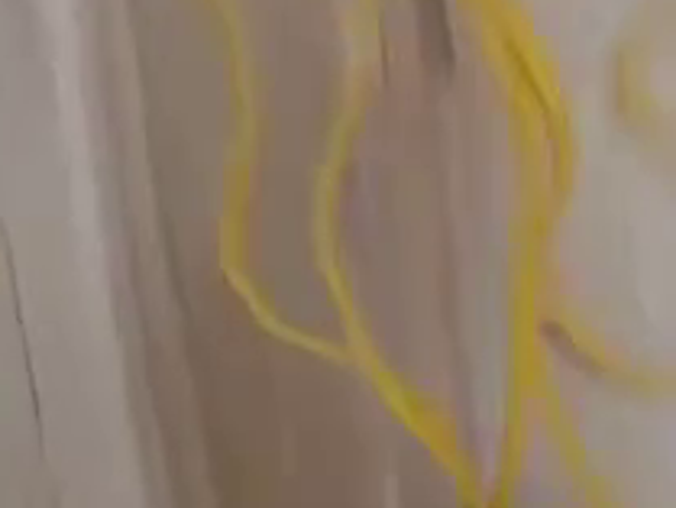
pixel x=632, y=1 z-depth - 7.0 in.
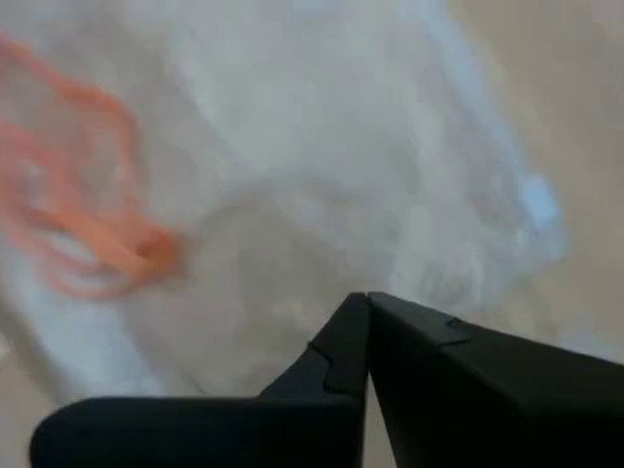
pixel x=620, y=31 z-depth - 5.6 in.
